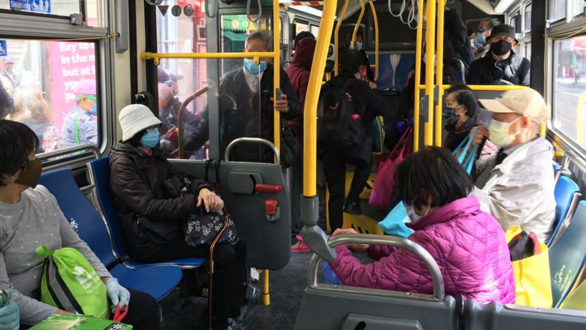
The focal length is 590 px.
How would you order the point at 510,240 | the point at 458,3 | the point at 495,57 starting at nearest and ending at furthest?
the point at 510,240, the point at 495,57, the point at 458,3

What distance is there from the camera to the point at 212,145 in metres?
3.67

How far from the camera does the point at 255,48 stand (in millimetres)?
3562

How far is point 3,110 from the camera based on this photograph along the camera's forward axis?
276 cm

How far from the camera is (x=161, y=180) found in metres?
3.10

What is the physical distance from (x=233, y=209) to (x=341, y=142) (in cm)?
122

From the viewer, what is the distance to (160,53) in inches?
145

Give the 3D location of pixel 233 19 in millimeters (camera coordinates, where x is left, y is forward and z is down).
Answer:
(388, 3827, -946)

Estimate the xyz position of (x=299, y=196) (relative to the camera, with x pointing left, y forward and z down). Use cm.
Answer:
(-5, 477, 26)

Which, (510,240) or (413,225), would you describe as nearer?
(413,225)

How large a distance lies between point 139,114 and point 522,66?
3.01m

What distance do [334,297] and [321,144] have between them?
289 cm

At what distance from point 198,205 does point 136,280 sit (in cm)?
48

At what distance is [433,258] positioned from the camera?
1569mm

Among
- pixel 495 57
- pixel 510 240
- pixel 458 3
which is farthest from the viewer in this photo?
pixel 458 3

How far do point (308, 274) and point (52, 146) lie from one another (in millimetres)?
2007

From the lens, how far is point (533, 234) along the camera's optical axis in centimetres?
219

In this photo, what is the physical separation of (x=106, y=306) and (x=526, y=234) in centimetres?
160

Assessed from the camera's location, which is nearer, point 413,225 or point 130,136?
point 413,225

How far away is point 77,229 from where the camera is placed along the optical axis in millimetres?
2725

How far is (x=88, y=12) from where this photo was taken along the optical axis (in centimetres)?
331

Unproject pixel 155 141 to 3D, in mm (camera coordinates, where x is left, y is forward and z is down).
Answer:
(707, 3022, -121)
